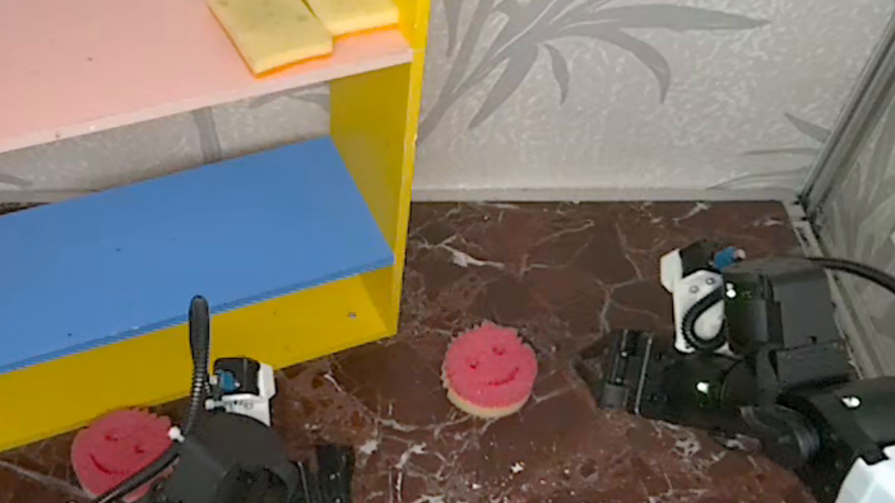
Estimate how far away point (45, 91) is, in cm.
75.2
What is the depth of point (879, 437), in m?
0.548
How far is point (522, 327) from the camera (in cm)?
109.9
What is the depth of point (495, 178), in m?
1.265
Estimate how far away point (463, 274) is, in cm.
116.6
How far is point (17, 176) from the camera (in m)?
1.259
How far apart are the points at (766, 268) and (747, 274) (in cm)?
1.5
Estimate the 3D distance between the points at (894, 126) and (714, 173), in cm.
21.5
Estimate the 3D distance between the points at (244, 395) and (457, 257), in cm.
51.0
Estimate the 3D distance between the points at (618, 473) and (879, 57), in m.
0.586
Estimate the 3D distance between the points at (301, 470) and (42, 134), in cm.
32.8
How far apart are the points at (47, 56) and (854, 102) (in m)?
0.957
